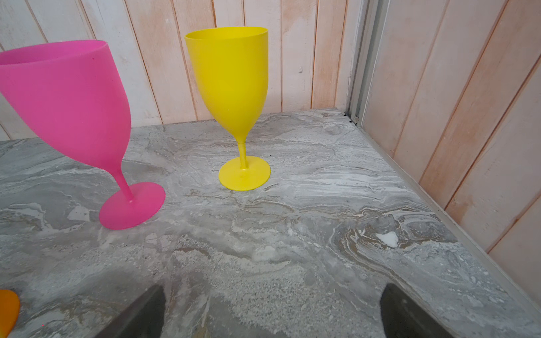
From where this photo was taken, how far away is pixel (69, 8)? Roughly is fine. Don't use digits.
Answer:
three hundred fifty-nine millimetres
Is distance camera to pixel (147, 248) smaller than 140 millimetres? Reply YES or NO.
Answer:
NO
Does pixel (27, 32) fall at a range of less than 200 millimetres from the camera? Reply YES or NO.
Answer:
NO
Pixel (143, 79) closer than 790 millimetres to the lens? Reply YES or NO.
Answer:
YES
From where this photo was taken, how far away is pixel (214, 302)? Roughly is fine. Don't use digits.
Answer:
one hundred ninety-one millimetres
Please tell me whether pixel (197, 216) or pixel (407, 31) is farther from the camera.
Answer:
pixel (407, 31)
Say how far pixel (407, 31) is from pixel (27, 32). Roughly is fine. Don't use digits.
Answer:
six hundred fifteen millimetres
